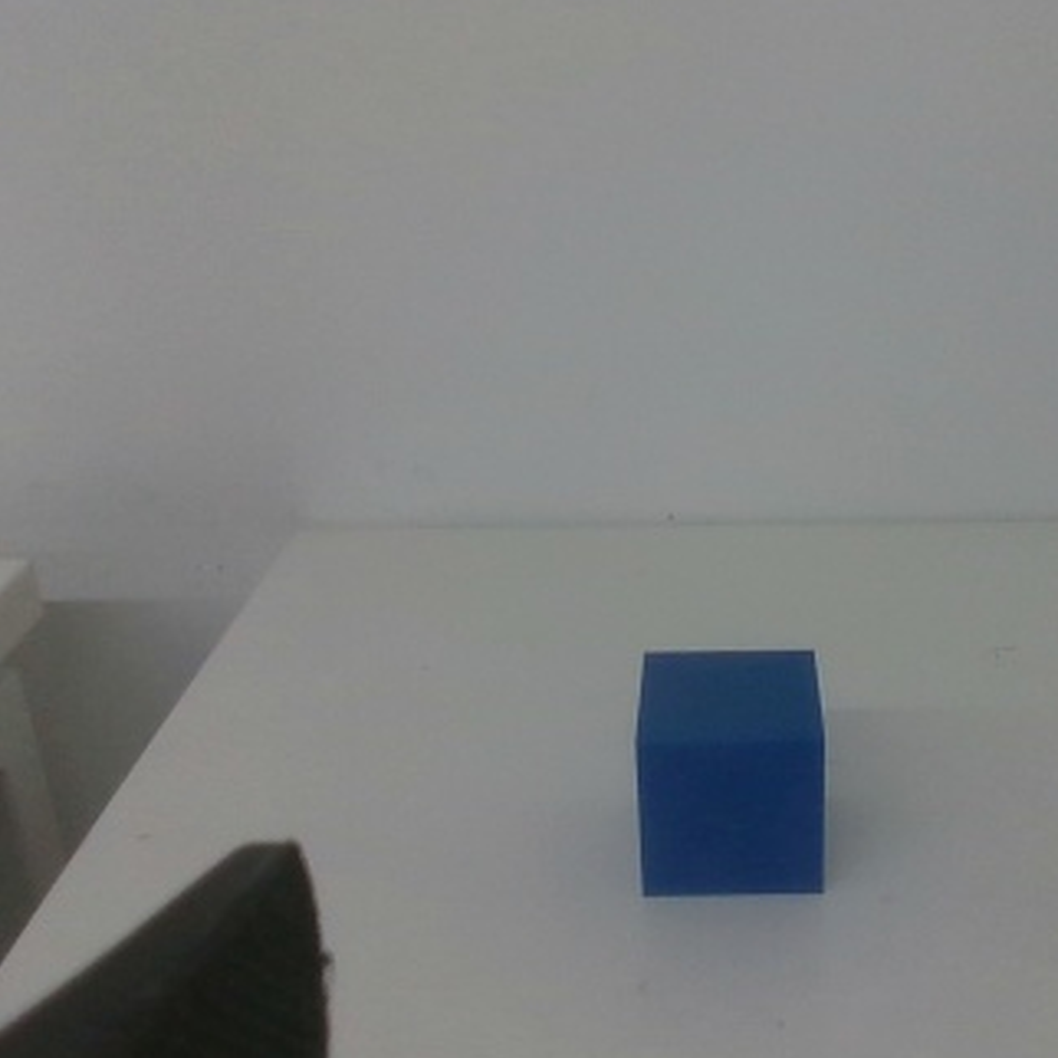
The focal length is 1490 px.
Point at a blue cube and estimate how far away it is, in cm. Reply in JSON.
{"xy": [727, 701], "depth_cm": 41.8}
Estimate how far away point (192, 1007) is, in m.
0.09
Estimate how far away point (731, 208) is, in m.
0.60
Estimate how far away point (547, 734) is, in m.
0.51
